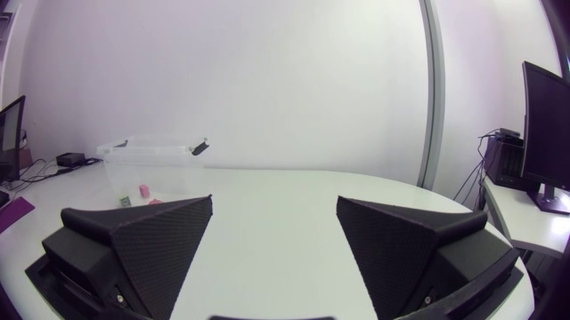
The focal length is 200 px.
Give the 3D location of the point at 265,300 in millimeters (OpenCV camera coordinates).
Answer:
(-16, 214, 228)

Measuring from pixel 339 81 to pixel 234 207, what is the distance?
577 mm

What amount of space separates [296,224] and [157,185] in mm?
328

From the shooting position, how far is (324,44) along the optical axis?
2.209 feet

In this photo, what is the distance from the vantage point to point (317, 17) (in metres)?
0.641

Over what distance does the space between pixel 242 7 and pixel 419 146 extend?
38.29 inches

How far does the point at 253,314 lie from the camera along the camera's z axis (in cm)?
20.3

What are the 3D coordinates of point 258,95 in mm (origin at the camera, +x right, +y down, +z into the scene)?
(-67, -201, 729)

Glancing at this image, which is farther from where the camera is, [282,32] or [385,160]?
[385,160]

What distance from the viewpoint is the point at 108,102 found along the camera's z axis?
28.57 inches

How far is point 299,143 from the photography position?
0.781 meters

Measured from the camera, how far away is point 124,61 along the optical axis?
2.212 ft

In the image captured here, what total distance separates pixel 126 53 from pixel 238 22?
547 millimetres

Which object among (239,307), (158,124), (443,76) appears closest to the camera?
(239,307)

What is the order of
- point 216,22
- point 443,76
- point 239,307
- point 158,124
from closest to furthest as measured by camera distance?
point 239,307 < point 443,76 < point 216,22 < point 158,124

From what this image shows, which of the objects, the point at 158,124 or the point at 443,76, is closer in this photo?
the point at 443,76

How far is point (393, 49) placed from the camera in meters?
0.672

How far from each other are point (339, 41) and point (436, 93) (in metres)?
0.410

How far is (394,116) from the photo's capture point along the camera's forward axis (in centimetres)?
74.7

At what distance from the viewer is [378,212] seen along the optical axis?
0.066 meters

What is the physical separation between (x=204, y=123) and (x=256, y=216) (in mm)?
464

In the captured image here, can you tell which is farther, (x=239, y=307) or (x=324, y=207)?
(x=324, y=207)

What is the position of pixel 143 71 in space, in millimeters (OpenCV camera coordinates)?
(-577, -340, 693)
